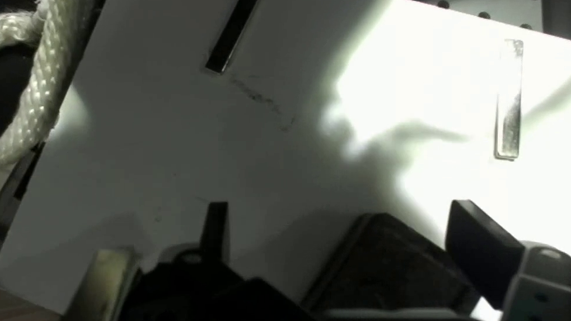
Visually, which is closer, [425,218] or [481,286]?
[481,286]

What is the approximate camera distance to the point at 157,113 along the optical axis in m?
0.215

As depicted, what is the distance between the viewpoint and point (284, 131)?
0.210 metres

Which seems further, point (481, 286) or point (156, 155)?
point (156, 155)

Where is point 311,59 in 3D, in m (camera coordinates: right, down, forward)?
(0.013, -0.051, 0.218)

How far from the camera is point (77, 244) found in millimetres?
200

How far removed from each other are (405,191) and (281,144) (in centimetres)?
6.2

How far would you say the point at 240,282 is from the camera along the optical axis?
96mm

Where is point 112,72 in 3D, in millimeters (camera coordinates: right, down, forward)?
(-91, -46, 221)

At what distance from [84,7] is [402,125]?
0.593 feet

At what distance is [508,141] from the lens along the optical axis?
20.4cm

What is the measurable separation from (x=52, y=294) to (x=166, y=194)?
0.070 m

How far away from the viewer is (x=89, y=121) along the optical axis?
216mm

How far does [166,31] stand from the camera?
0.739 feet

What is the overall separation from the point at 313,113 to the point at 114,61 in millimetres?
108

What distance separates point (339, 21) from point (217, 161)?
9.5cm

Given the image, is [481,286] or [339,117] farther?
[339,117]

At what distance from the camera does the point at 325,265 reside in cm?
19.3

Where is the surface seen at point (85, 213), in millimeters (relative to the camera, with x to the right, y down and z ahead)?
(-98, 26, 204)

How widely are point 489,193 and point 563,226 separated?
0.033 m

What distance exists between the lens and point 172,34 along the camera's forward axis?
22.5 centimetres
